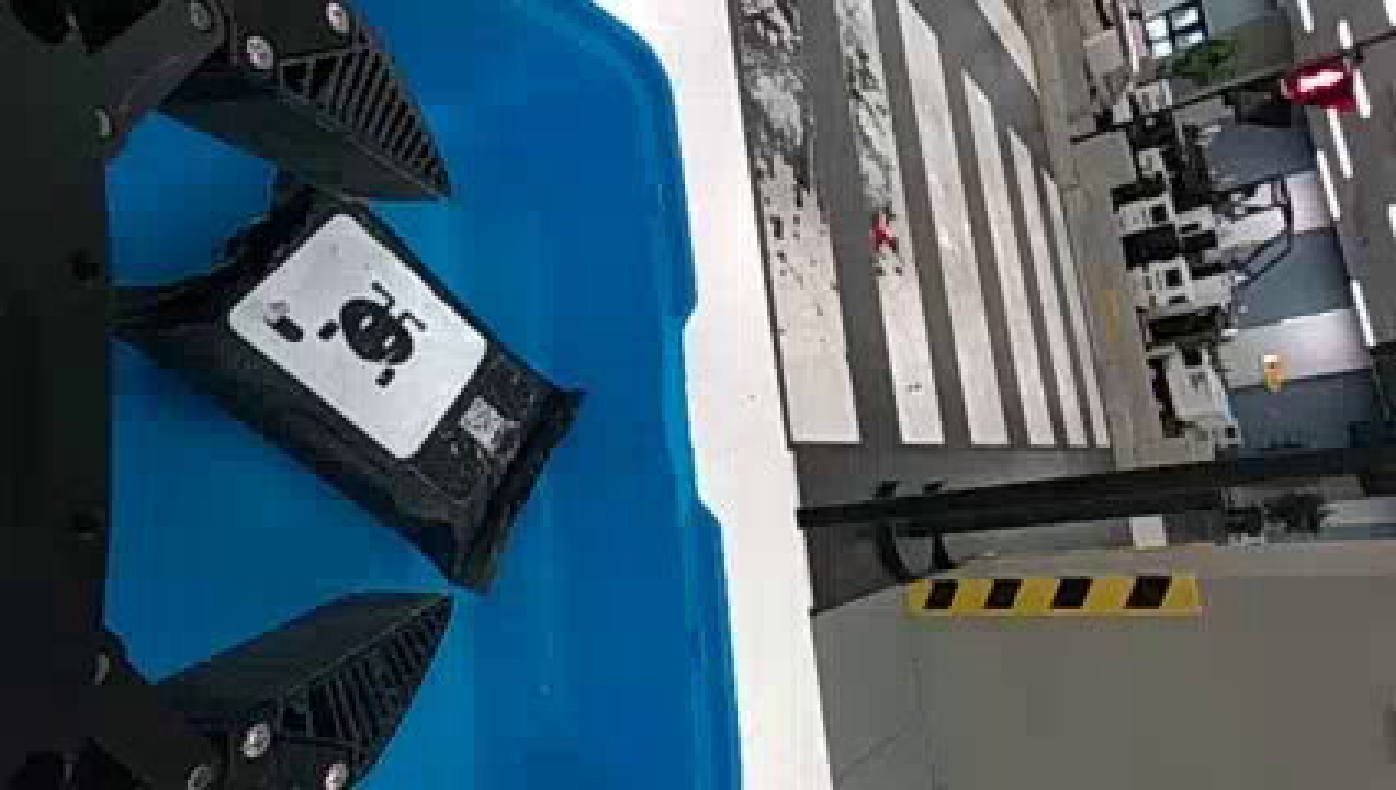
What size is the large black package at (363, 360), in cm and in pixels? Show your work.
Real span ≈ 12.0 cm
Endpoints: (224, 259), (533, 484)
Apparent span = √((533 - 224)² + (484 - 259)²) = 382 px
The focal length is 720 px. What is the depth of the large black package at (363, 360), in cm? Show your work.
Distance = focal length · real span / apparent span = 720 · 12.0 / 382 = 22.6 cm
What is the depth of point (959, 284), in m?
3.294
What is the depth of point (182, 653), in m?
0.201
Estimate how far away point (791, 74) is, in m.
2.363
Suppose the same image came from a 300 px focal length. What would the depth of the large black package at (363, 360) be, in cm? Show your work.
Distance = focal length · real span / apparent span = 300 · 12.0 / 382 = 9.4 cm
